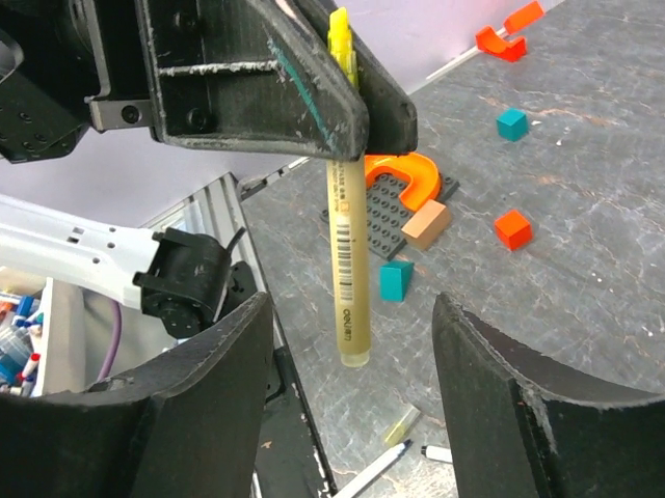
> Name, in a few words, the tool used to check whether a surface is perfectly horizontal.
A spirit level
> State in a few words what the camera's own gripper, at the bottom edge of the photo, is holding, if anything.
Nothing; its jaws are open
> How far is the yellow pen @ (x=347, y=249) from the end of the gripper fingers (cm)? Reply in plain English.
The yellow pen @ (x=347, y=249) lies roughly 2.4 cm from the fingertips.
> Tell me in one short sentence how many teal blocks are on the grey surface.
There are two teal blocks on the grey surface.
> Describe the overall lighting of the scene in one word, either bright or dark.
Bright
